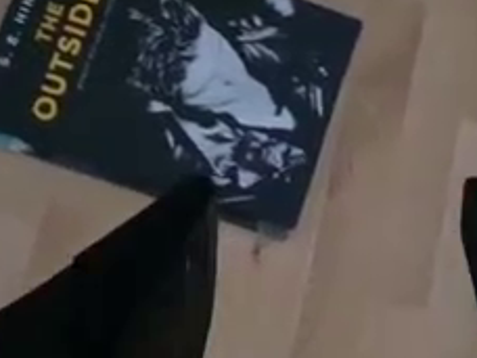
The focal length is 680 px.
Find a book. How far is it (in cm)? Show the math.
Location: (160, 78)
Endpoints: (4, 18), (322, 135)
Apparent size = sqrt((322 - 4)**2 + (135 - 18)**2) = 339 px
Real size ~ 20.8 cm
Distance from the camera = focal length * real size / apparent size = 680 * 20.8 / 339 = 41.7 cm
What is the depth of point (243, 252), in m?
0.44
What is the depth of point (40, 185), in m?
0.42
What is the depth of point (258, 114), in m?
0.43
